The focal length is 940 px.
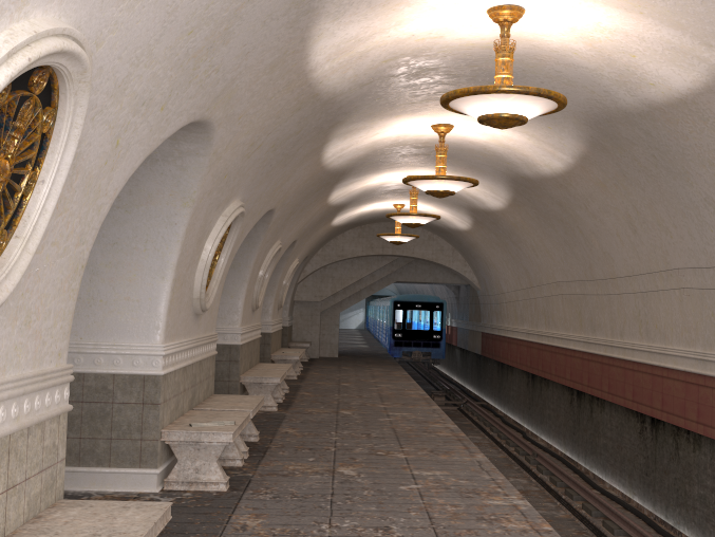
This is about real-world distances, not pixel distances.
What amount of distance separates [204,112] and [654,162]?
5412 millimetres

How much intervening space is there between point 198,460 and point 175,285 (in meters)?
1.50

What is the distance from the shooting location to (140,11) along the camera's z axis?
166 inches

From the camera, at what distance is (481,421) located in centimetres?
2206

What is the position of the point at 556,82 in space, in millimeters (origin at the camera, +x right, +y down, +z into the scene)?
(1989, -1857, 9298)

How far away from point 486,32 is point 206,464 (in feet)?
14.5

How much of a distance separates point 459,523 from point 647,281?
20.0ft

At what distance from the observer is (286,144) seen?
9639 mm

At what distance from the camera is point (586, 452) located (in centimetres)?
1567

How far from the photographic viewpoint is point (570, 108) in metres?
9.93

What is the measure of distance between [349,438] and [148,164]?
5197 millimetres

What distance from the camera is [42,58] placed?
3.44 meters

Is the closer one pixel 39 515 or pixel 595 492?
pixel 39 515

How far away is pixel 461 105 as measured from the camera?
7317 millimetres

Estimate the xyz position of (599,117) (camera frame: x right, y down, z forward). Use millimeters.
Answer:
(2545, -1584, 9753)

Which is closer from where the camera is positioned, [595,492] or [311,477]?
[311,477]

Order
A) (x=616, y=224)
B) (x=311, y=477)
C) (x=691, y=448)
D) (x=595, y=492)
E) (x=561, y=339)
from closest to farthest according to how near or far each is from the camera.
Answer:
(x=311, y=477) → (x=691, y=448) → (x=616, y=224) → (x=595, y=492) → (x=561, y=339)

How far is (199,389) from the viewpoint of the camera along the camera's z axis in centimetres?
1005

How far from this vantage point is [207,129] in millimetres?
6795

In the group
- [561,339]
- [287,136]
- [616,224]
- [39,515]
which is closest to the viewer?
[39,515]

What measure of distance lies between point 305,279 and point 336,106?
18112 mm

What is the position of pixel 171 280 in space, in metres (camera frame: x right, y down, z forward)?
(-1.56, 0.10, 7.96)

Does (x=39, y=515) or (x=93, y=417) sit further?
(x=93, y=417)
